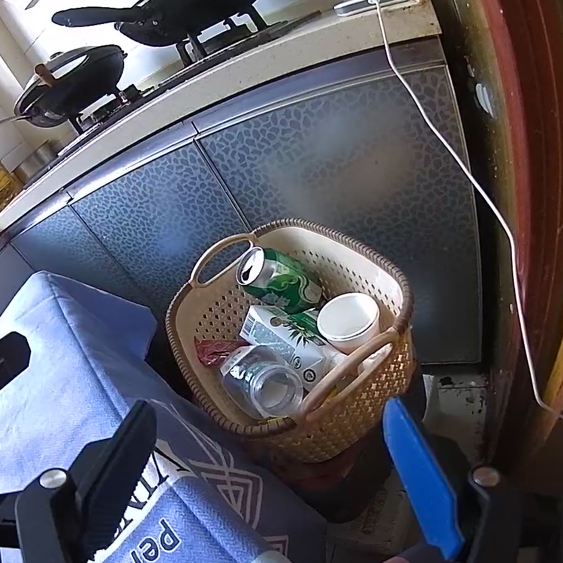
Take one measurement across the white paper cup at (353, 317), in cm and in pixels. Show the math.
Real span ≈ 7.2 cm
Edges: (323, 337), (376, 302)
Span in pixels = √((376 − 323)² + (337 − 302)²) = 64 px
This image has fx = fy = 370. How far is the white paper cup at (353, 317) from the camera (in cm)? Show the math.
Depth = focal length × real span / span in pixels = 370 × 7.2 / 64 = 41.6 cm
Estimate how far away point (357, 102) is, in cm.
39.2
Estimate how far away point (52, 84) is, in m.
0.592
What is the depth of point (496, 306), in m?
0.542
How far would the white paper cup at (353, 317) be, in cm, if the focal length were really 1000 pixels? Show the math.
Depth = focal length × real span / span in pixels = 1000 × 7.2 / 64 = 112.5 cm
